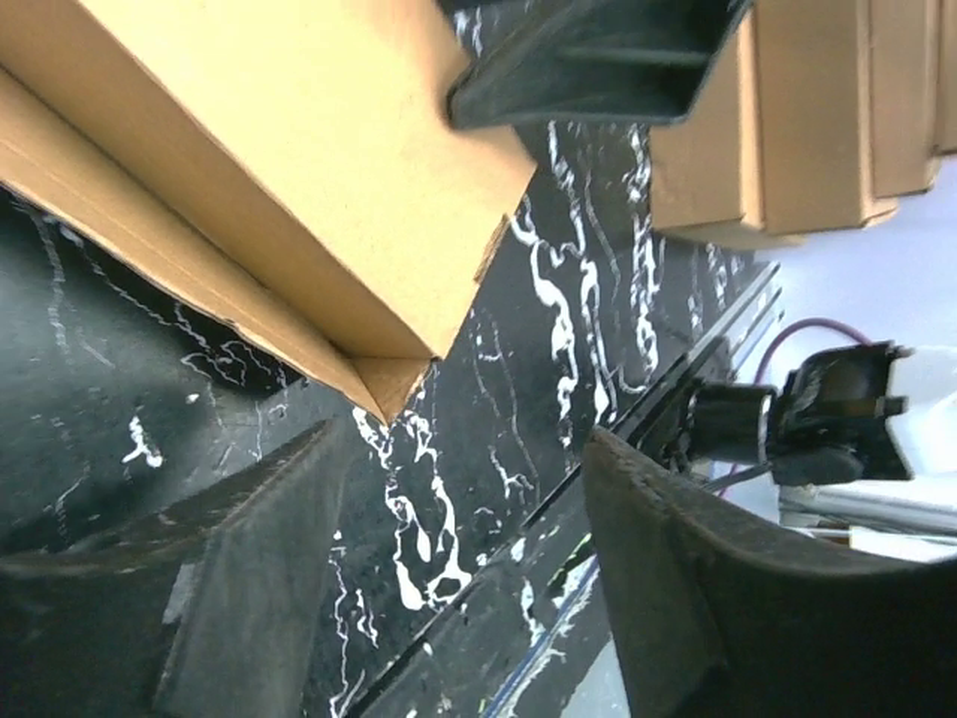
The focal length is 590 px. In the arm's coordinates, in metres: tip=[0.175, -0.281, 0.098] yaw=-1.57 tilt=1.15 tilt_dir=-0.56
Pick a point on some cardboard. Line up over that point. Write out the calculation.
Cardboard: pixel (812, 41)
Going straight down, the gripper lands at: (283, 419)
Gap right in the image ≈ 0.309 m
Gap up in the image ≈ 0.230 m
Image right, in the arm's axes = (cos(yaw), sin(yaw)) = (cos(-1.57), sin(-1.57)) = (0.001, -1.000)
Image up, in the arm's axes = (-sin(yaw), cos(yaw)) = (1.000, 0.001)
Move = gap right · image right + gap up · image up = 0.309 · (0.001, -1.000) + 0.230 · (1.000, 0.001) = (0.230, -0.309) m
Goal = tip + move = (0.175, -0.281) + (0.230, -0.309) = (0.405, -0.590) m
Length of the move = √(0.230² + (-0.309)²) = 0.385 m
Already lined up (within 0.02 m)? 0.385 ≥ 0.02, so no
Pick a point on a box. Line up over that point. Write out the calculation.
Box: pixel (905, 29)
Going straight down, the gripper lands at: (283, 419)
Gap right in the image ≈ 0.319 m
Gap up in the image ≈ 0.224 m
Image right, in the arm's axes = (cos(yaw), sin(yaw)) = (cos(-1.57), sin(-1.57)) = (0.001, -1.000)
Image up, in the arm's axes = (-sin(yaw), cos(yaw)) = (1.000, 0.001)
Move = gap right · image right + gap up · image up = 0.319 · (0.001, -1.000) + 0.224 · (1.000, 0.001) = (0.224, -0.319) m
Goal = tip + move = (0.175, -0.281) + (0.224, -0.319) = (0.399, -0.600) m
Length of the move = √(0.224² + (-0.319)²) = 0.390 m
Already lined up (within 0.02 m)? 0.390 ≥ 0.02, so no
